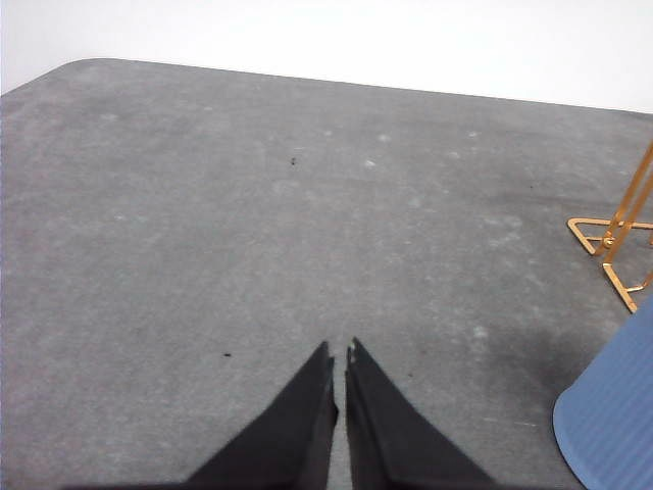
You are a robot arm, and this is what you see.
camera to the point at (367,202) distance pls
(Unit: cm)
40.8
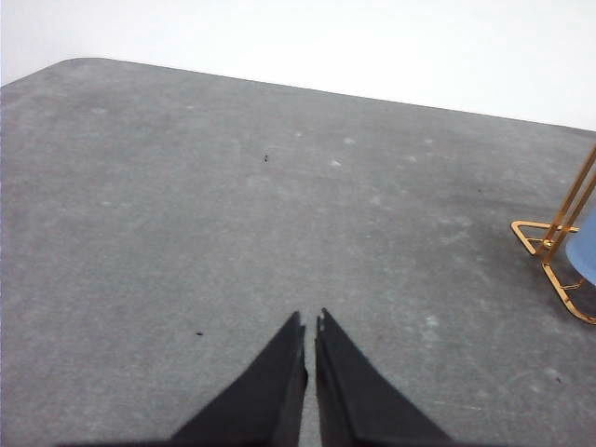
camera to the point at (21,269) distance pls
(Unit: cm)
27.7
